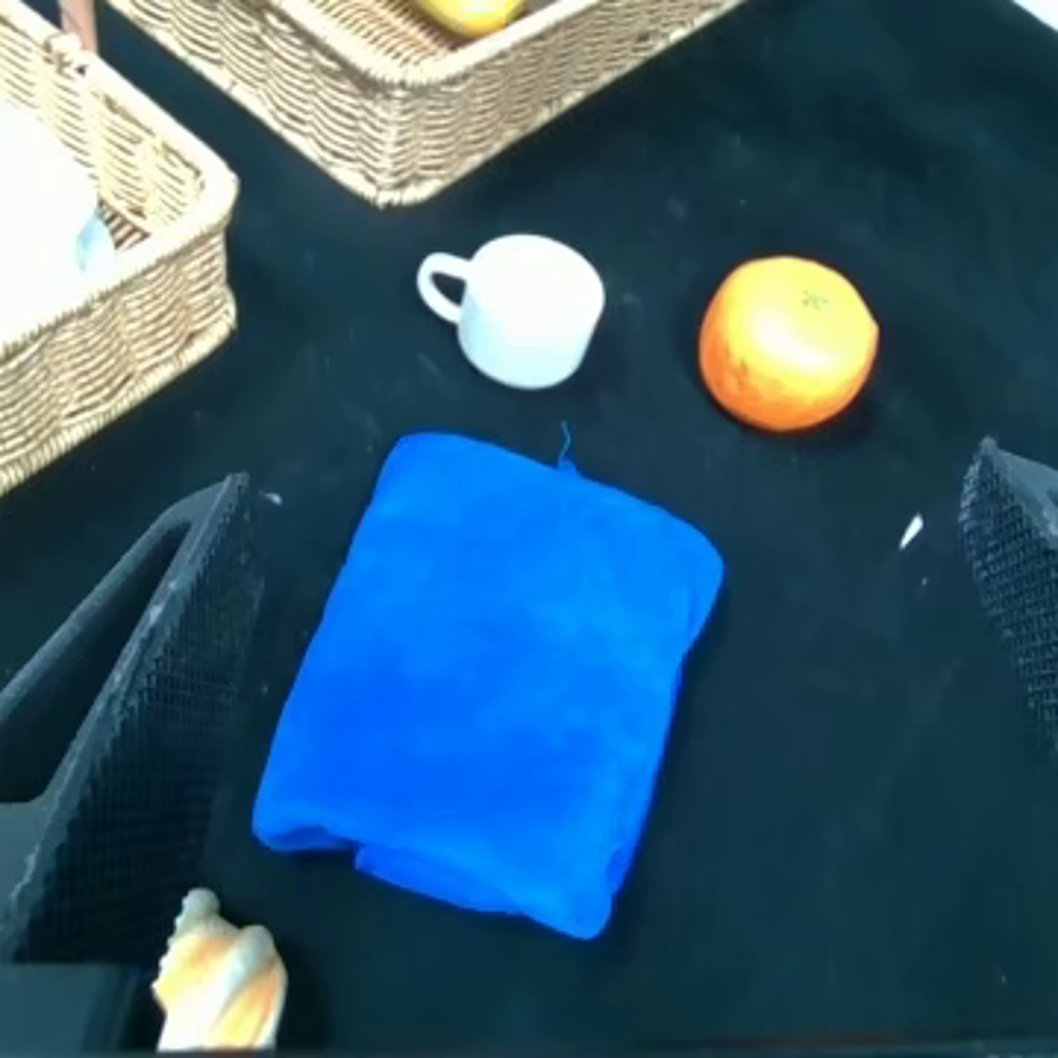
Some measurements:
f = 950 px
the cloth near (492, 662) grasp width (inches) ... 4.6
